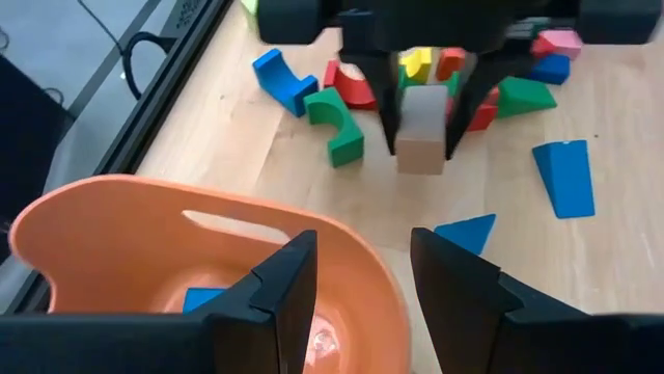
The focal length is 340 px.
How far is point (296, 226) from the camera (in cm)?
15.8
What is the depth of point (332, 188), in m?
0.28
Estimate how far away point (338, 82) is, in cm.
30.8
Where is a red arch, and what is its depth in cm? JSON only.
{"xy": [354, 88], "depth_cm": 31.5}
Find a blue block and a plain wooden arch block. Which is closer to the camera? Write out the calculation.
Blue block: at (561, 156), depth ≈ 26.3 cm
Plain wooden arch block: at (420, 135), depth ≈ 20.5 cm
Comparison: 20.5 < 26.3
Closer to the camera: plain wooden arch block
